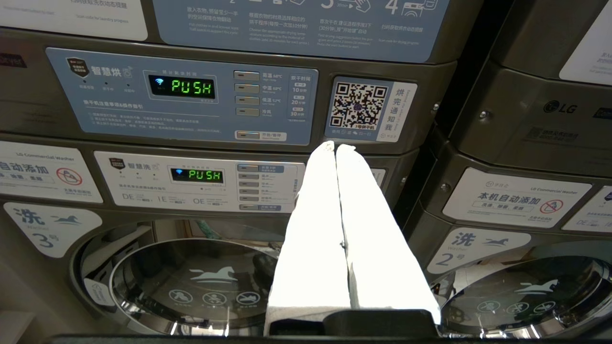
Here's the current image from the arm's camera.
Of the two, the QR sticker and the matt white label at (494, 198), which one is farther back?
matt white label
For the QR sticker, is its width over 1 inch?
yes
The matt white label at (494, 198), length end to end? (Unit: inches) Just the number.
7.6
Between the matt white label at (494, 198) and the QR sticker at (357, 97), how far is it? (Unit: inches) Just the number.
11.6
